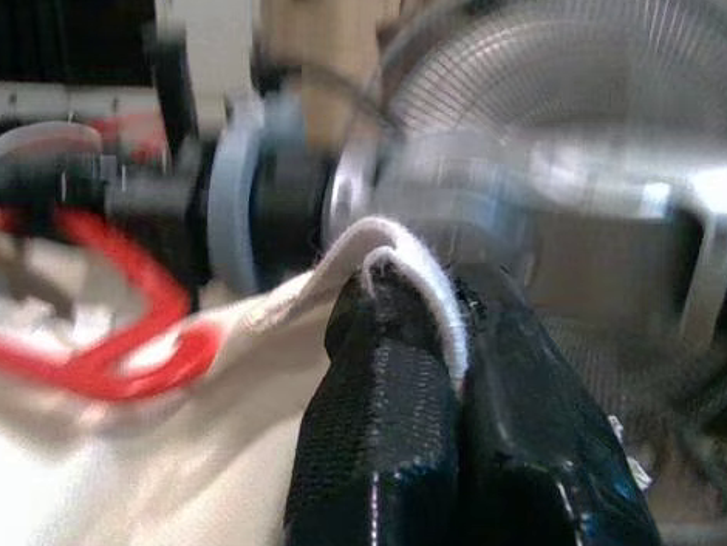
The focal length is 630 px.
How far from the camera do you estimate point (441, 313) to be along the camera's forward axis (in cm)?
7.2

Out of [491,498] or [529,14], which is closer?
[491,498]

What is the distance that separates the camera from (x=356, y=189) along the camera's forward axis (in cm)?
19.1

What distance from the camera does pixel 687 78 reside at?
1.789 ft

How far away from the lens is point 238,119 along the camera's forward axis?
200 millimetres

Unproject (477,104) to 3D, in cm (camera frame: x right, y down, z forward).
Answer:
(10.5, -15.6, 57.1)

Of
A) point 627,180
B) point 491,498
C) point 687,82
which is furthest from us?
point 687,82

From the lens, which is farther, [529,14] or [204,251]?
[529,14]

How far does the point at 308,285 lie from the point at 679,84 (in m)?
0.564

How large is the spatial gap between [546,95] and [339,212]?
44.6 centimetres

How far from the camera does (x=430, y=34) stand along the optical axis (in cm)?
58.9

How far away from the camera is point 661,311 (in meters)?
0.196

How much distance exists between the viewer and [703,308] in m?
0.188

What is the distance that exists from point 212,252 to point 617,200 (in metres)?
0.121

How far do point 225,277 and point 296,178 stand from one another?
0.037 metres

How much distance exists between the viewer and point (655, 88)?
55.3 centimetres

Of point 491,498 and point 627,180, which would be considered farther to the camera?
point 627,180

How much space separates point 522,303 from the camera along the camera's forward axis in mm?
74

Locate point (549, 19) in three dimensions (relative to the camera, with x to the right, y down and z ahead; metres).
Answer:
(0.174, -0.237, 0.568)

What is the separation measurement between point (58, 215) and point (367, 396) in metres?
0.182

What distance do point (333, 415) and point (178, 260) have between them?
0.146 meters

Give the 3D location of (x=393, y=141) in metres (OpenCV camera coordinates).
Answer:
(0.010, -0.043, 0.201)

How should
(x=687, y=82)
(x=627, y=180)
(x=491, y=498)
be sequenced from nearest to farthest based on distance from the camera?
(x=491, y=498) → (x=627, y=180) → (x=687, y=82)
